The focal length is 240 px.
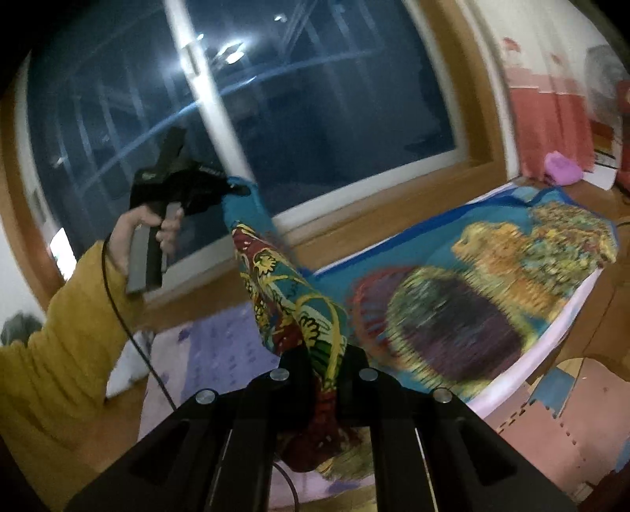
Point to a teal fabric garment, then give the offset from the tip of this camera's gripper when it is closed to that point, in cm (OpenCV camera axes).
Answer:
[453, 252], offset (26.5, -6.3, 29.6)

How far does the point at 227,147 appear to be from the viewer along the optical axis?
51.2 cm

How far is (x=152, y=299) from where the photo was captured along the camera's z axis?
0.576 m

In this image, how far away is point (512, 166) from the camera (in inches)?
24.40

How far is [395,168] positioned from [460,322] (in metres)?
0.495

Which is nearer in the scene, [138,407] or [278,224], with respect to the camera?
[138,407]

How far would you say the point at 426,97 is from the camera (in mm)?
549

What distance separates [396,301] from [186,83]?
0.690 meters

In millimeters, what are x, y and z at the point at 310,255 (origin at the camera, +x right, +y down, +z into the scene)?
(-17, -25, 556)

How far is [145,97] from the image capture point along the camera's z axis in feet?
1.260

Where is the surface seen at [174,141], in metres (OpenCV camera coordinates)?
(-0.180, -0.155, 0.233)

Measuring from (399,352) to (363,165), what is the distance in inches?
19.75

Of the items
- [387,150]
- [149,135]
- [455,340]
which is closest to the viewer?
[455,340]

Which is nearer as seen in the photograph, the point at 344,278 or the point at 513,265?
the point at 513,265

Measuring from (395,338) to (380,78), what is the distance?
0.654m

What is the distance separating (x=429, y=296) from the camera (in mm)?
363

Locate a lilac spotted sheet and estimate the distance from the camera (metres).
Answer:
(212, 355), 0.423 metres

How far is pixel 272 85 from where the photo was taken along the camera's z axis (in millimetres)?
467

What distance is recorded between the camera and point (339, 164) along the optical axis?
599 millimetres
